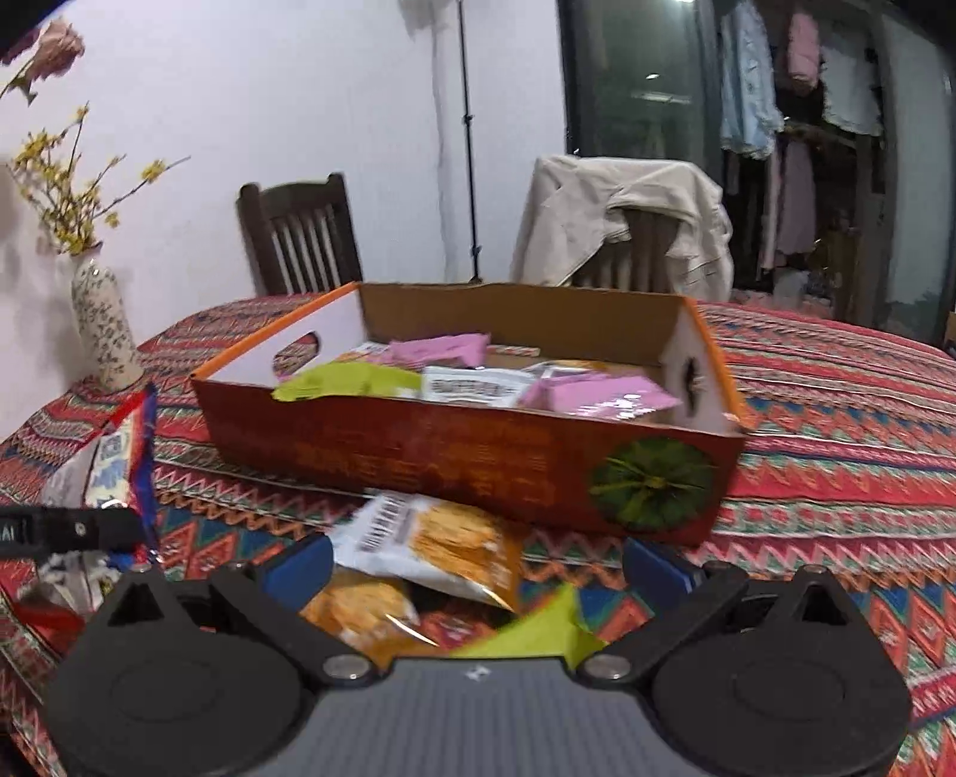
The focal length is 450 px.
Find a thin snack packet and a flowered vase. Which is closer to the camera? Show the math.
Thin snack packet: at (453, 548), depth ≈ 18.9 cm
Flowered vase: at (104, 352), depth ≈ 40.4 cm
Depths: 18.9 < 40.4
Answer: thin snack packet
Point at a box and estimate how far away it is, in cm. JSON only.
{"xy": [658, 481], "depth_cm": 18.8}
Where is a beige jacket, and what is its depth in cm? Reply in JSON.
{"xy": [575, 198], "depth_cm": 100.5}
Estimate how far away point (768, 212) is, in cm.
228.3
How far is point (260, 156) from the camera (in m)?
0.76
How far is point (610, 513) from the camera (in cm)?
20.7
